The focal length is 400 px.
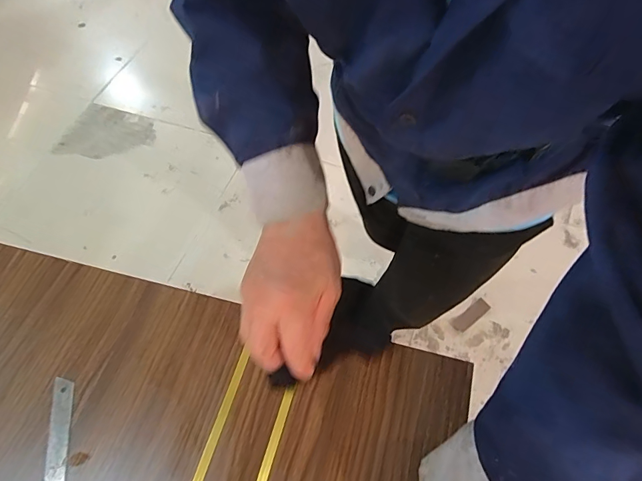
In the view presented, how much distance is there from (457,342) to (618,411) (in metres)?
1.041

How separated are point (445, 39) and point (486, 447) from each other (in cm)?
23.6

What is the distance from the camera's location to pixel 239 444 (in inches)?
13.06

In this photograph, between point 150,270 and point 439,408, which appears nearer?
point 439,408

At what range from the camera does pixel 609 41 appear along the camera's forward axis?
15.1 centimetres

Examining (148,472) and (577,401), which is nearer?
(577,401)

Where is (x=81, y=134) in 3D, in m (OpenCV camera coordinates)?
(-0.999, -0.440, 1.695)

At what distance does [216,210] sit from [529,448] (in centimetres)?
135.9

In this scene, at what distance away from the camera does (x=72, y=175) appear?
1527 mm

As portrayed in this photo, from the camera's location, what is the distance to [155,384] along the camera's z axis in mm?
363

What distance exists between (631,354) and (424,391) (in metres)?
0.191

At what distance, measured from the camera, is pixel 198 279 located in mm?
1316

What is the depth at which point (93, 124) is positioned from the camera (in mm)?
1736

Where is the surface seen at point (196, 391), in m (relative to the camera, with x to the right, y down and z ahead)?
(-0.111, 0.134, 0.356)

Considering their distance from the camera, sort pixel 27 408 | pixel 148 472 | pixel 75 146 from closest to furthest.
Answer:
pixel 148 472
pixel 27 408
pixel 75 146

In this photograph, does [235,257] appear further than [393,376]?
Yes

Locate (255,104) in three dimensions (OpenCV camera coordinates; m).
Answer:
(-0.052, -0.107, 0.315)

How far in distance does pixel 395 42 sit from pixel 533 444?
0.240 m

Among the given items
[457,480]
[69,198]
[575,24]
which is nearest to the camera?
[575,24]

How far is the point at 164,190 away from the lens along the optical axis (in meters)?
1.524

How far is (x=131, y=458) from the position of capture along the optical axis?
0.334 meters

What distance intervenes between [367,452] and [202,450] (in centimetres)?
13.7

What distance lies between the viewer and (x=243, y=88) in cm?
31.2
